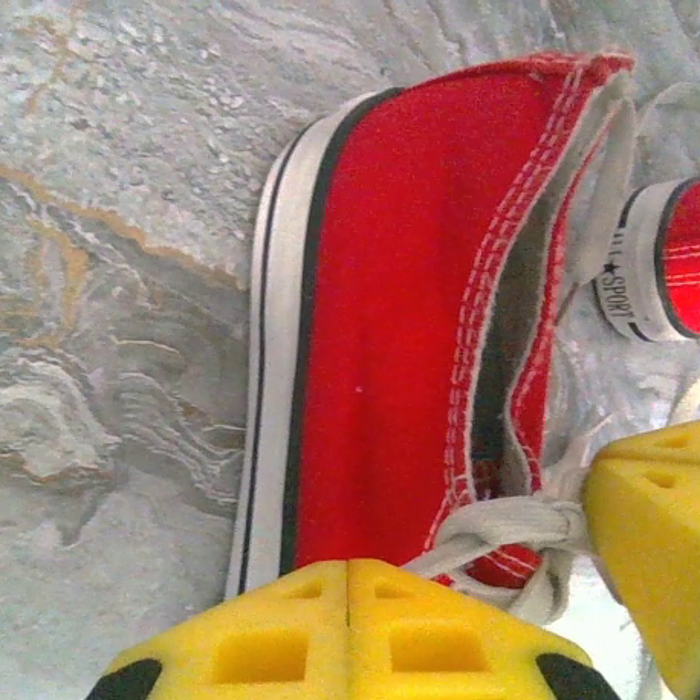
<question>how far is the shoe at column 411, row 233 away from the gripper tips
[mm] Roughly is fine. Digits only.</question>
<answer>67</answer>
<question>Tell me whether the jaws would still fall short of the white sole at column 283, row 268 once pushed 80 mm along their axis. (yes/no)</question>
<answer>No.</answer>
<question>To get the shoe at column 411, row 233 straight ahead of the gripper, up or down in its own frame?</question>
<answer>up</answer>
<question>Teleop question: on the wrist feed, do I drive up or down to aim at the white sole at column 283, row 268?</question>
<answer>up</answer>
